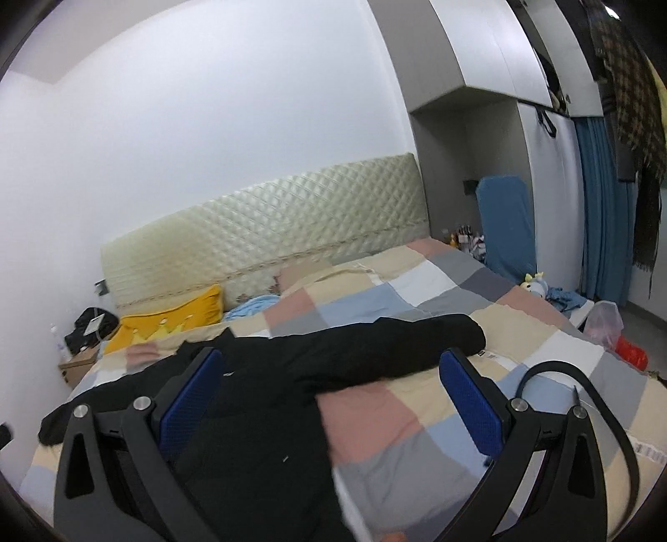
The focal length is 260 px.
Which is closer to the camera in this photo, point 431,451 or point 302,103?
point 431,451

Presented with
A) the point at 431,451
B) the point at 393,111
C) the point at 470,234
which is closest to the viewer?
the point at 431,451

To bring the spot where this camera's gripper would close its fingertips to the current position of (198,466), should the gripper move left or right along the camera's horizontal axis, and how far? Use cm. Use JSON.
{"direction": "left", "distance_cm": 22.5}

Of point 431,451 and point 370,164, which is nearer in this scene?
point 431,451

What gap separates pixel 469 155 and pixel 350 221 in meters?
0.829

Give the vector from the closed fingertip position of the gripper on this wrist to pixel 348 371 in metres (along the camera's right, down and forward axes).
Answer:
(0.037, 0.167, 0.384)

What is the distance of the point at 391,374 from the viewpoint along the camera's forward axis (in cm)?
51.2

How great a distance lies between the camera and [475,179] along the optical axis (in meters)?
1.244

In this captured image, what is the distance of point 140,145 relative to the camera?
3.070ft

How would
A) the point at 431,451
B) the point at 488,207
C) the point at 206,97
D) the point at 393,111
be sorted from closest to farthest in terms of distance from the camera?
the point at 431,451, the point at 488,207, the point at 206,97, the point at 393,111

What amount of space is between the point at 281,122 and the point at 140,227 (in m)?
0.867

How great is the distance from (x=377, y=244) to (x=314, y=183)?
41.0 cm

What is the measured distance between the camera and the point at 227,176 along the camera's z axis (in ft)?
3.560

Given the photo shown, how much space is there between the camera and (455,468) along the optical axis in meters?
0.276

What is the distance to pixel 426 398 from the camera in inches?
17.32

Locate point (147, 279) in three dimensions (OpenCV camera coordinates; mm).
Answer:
(-912, 24, 1040)

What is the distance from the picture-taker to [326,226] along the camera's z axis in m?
1.141

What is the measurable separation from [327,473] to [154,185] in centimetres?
136.0

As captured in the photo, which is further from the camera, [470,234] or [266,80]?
[470,234]

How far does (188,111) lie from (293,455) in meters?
1.431

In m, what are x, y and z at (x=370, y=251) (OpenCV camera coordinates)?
(0.189, -0.109, 1.201)

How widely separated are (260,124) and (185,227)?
602 mm

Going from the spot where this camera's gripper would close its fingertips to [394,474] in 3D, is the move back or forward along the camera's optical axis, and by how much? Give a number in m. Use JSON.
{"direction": "forward", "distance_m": 0.172}

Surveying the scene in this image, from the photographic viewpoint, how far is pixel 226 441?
0.362m

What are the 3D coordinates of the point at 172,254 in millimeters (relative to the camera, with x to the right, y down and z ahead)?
(-746, -95, 1046)

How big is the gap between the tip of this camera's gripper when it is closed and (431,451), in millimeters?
358

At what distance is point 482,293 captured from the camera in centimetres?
71.9
